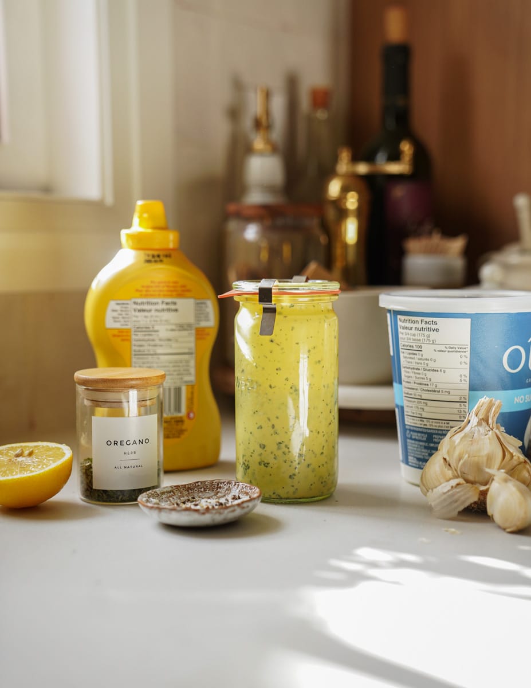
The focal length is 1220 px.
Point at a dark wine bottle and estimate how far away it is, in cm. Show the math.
Pixel: (389, 189)
Endpoints: (393, 282), (400, 6)
Apparent size = sqrt((400 - 393)^2 + (282 - 6)^2) = 276 px
Physical size: about 26.5 cm
Distance = focal length * physical size / apparent size = 1220 * 26.5 / 276 = 117.1 cm
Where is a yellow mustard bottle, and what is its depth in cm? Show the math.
Pixel: (161, 330)
Endpoints: (136, 204), (200, 466)
Apparent size = sqrt((200 - 136)^2 + (466 - 204)^2) = 270 px
Physical size: about 19.7 cm
Distance = focal length * physical size / apparent size = 1220 * 19.7 / 270 = 89.0 cm
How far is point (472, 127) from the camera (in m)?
1.203
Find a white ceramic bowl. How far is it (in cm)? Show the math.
Pixel: (363, 337)
Endpoints: (360, 288), (366, 384)
Apparent size = sqrt((366 - 360)^2 + (384 - 288)^2) = 96 px
Physical size: about 7.5 cm
Distance = focal length * physical size / apparent size = 1220 * 7.5 / 96 = 95.3 cm
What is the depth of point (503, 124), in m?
1.175
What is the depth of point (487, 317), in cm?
79.6
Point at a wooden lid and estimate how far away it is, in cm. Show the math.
Pixel: (119, 378)
Endpoints: (74, 378), (165, 377)
Apparent size = sqrt((165 - 74)^2 + (378 - 377)^2) = 91 px
Physical size: about 5.9 cm
Distance = focal length * physical size / apparent size = 1220 * 5.9 / 91 = 79.1 cm
